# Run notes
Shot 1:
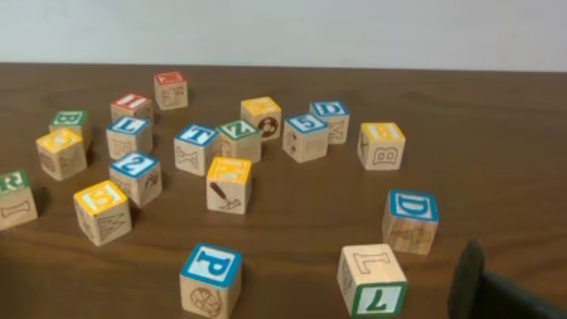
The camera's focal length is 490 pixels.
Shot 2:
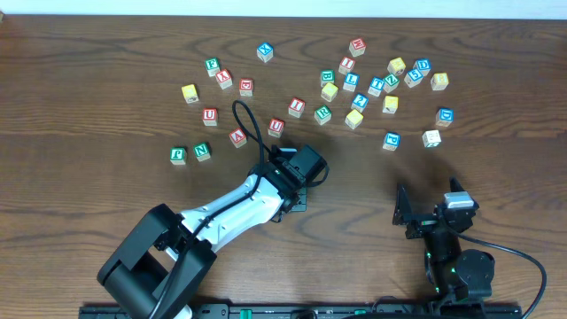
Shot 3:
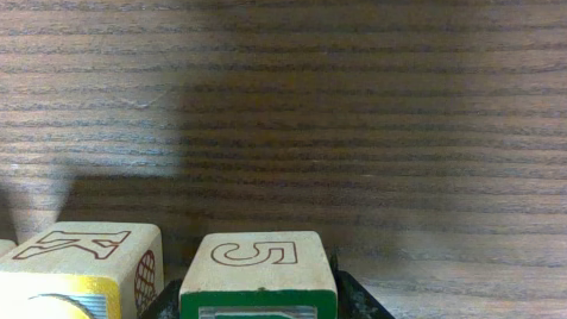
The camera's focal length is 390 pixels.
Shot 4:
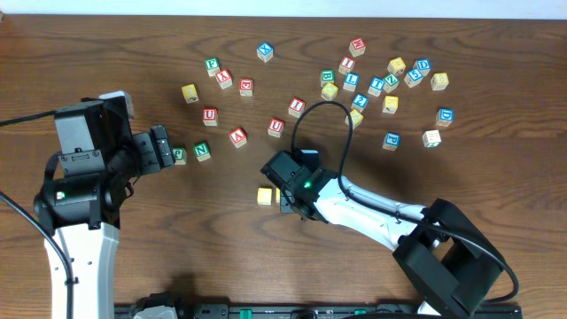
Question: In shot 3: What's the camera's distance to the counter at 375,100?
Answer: Approximately 9.6 centimeters.

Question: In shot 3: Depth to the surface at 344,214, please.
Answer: It's about 10.0 centimeters away.

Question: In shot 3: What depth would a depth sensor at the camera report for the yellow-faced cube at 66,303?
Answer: 6.9 centimeters, roughly.

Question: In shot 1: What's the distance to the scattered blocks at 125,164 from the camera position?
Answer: Looks like 36.7 centimeters.

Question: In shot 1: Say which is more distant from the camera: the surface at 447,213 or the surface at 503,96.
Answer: My answer is the surface at 503,96.

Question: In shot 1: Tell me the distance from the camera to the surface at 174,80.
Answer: The camera is 50.4 centimeters from the surface at 174,80.

